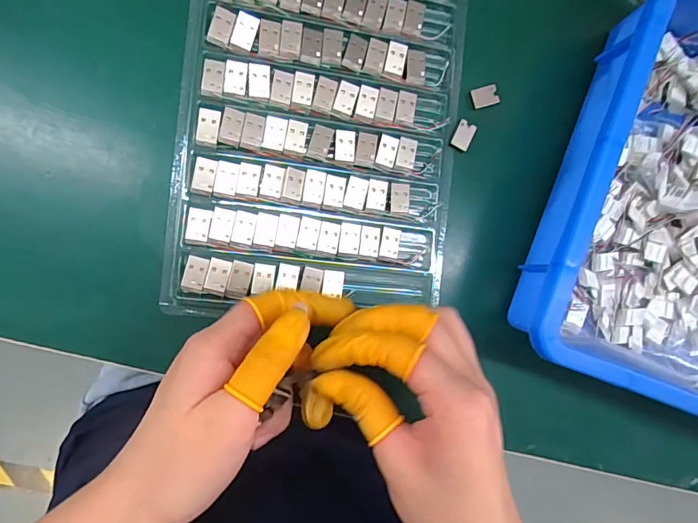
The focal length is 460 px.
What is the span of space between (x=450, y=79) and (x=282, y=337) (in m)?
0.195

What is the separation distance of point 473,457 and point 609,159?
6.74 inches

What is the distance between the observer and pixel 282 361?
208 millimetres

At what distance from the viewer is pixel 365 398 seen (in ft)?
0.728

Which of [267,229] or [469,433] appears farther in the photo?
[267,229]

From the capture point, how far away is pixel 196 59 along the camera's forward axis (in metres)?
0.261

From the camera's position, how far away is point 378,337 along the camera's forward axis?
0.717 feet

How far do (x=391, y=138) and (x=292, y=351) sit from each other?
146mm

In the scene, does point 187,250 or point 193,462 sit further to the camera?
point 187,250

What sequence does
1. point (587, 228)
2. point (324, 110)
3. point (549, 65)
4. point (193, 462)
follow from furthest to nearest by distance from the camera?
point (549, 65) > point (324, 110) > point (587, 228) > point (193, 462)

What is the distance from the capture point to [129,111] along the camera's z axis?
0.260 m

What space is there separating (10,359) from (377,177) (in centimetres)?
102.6

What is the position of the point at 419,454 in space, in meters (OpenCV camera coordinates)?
(0.031, 0.086, 0.206)

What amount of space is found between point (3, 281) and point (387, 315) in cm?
20.7

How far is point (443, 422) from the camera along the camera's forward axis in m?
0.198

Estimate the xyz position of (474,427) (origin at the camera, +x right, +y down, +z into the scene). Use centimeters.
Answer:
(5.3, 7.0, 19.6)

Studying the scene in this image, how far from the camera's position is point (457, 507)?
0.198 m

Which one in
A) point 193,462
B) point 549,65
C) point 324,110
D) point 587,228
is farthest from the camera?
point 549,65

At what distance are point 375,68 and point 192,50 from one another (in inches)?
4.20

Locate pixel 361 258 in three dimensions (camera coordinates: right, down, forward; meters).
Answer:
(0.008, -0.002, 0.280)

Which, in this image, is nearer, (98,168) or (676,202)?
(98,168)

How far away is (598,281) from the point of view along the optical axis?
0.997 feet

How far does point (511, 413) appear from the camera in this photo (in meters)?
0.308
